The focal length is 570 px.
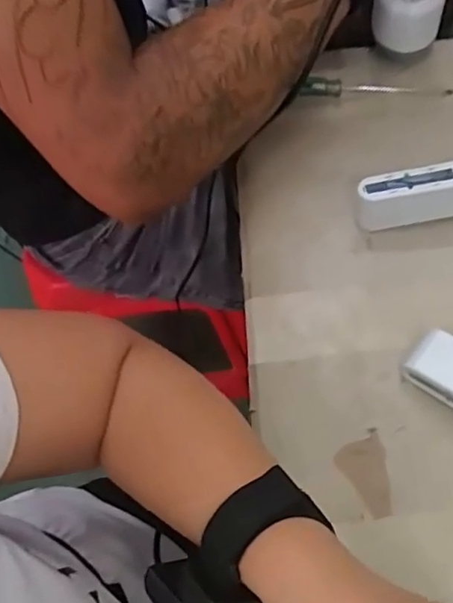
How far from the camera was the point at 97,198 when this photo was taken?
43.2cm

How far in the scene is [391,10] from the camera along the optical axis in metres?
0.45

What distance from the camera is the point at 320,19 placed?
1.344 ft

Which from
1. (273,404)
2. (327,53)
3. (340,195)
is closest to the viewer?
(273,404)

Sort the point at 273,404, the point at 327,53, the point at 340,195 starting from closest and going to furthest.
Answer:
the point at 273,404 < the point at 340,195 < the point at 327,53

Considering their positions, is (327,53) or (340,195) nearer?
(340,195)

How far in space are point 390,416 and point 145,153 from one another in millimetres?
240

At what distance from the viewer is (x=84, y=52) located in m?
0.36

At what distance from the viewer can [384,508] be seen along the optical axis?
0.35 metres

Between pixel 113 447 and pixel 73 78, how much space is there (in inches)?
8.47

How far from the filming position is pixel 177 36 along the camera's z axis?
1.293 feet

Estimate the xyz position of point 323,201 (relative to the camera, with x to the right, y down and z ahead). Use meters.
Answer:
(0.079, -0.076, 0.450)

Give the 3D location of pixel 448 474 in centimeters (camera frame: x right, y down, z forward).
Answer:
(15.1, 11.8, 35.4)

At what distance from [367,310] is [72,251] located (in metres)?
0.39

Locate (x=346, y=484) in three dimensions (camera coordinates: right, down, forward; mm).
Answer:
(82, 126, 366)

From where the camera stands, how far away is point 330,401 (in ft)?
1.27

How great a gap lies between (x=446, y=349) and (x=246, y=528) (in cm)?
20.0

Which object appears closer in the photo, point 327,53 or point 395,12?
point 395,12

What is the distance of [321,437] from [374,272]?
137mm

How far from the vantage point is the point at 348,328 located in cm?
41.3

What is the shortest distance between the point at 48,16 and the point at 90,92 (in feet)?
0.13

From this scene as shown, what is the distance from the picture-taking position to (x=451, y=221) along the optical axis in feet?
1.43
